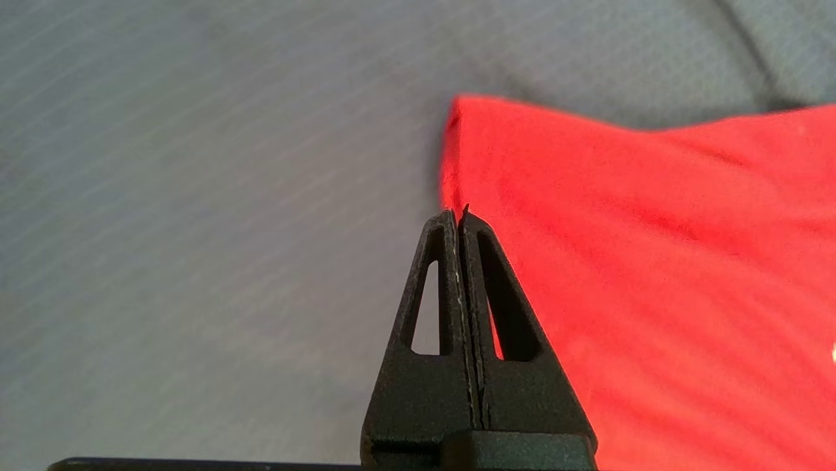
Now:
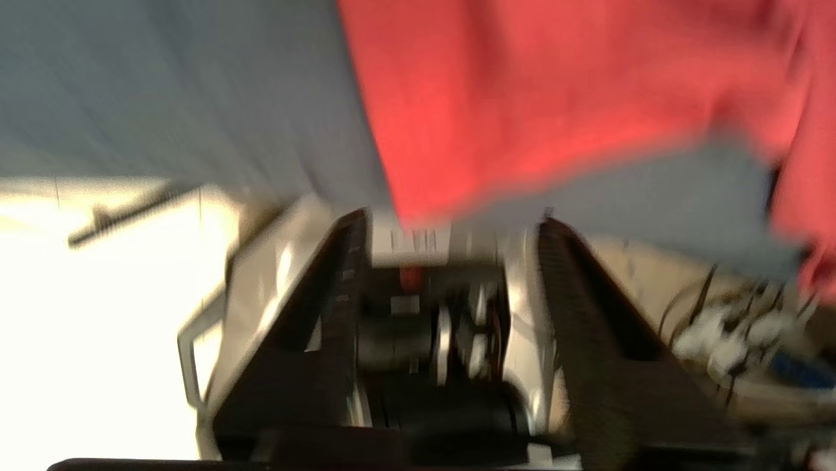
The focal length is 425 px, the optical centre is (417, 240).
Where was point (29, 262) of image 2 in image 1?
out of view
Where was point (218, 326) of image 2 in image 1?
out of view
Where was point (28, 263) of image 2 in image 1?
out of view
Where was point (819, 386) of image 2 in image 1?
out of view
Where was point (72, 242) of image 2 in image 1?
out of view
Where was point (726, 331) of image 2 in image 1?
out of view
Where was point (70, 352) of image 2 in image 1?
out of view
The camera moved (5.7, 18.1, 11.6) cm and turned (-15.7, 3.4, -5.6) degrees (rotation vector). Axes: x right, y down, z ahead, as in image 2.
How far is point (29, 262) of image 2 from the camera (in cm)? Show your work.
Same point in image 1: out of view, so can't triangulate
Depth by eye ≈ 69.6 cm
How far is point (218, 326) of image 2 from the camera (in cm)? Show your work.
Same point in image 1: out of view, so can't triangulate
Depth by eye ≈ 55.3 cm
